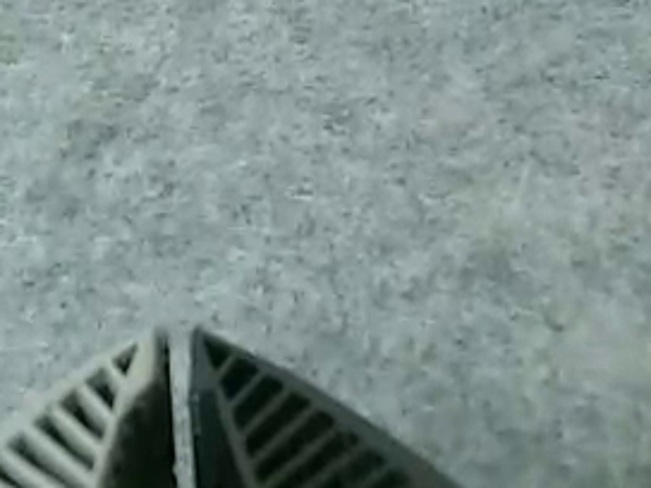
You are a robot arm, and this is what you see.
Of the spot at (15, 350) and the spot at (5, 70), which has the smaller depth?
The spot at (15, 350)

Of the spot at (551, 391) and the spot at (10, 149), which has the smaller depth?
The spot at (551, 391)

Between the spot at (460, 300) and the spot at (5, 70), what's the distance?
~11.2 centimeters

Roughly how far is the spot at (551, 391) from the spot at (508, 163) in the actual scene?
~4.8 centimeters

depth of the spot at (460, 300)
~20.0 centimeters

